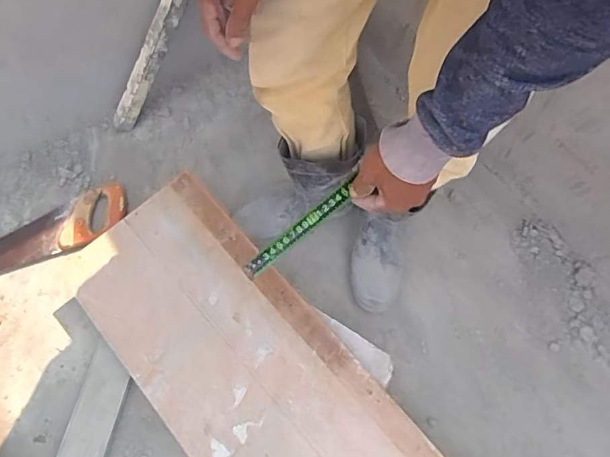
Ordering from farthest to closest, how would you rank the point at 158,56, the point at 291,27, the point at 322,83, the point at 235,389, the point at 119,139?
the point at 119,139 > the point at 158,56 > the point at 235,389 > the point at 322,83 > the point at 291,27

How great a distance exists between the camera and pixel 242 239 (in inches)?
34.69

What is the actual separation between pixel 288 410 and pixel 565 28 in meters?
0.649

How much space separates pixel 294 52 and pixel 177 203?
0.404 meters

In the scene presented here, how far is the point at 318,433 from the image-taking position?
79.0 cm

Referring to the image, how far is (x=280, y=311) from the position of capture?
0.839 metres

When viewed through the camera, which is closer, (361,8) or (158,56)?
(361,8)

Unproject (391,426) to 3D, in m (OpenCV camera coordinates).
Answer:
(0.127, 0.304, 0.807)

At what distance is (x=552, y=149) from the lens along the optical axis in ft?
3.058

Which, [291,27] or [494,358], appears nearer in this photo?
[291,27]

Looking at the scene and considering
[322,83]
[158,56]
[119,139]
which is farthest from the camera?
[119,139]

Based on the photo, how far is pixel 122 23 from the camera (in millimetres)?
913

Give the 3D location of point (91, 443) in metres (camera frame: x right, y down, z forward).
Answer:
(-0.357, 0.356, 0.798)

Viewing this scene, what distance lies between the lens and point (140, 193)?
998 mm

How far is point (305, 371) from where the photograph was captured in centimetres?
81.5

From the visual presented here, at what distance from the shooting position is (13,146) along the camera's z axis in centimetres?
96.6

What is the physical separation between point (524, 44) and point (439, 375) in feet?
2.374

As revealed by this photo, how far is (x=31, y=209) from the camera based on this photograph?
0.954 meters

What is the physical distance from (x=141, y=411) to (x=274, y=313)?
293 millimetres

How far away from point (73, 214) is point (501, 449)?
0.905 metres

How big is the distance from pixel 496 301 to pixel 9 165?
3.422 ft

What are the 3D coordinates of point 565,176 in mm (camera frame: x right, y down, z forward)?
(465, -98, 950)

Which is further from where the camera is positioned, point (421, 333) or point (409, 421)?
point (421, 333)
